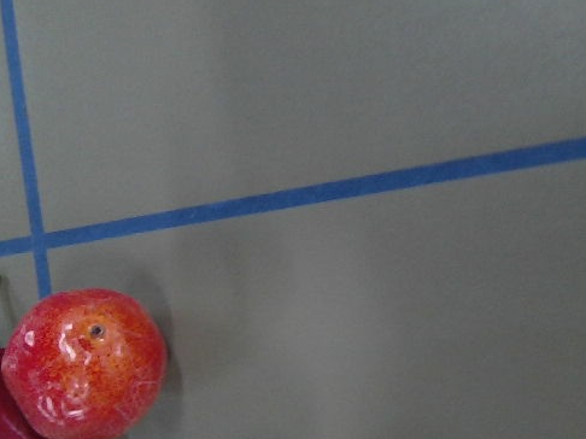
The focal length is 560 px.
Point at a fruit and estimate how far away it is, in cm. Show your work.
Pixel: (83, 360)
Edges: (30, 310), (139, 418)
Span in the image = sqrt((139 - 30)^2 + (418 - 310)^2) = 153 px
Actual span ≈ 7.4 cm
Depth = focal length * actual span / span in the image = 560 * 7.4 / 153 = 27.1 cm
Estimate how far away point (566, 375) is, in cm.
26.0
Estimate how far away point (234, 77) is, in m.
0.304
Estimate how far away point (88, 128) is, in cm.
33.2
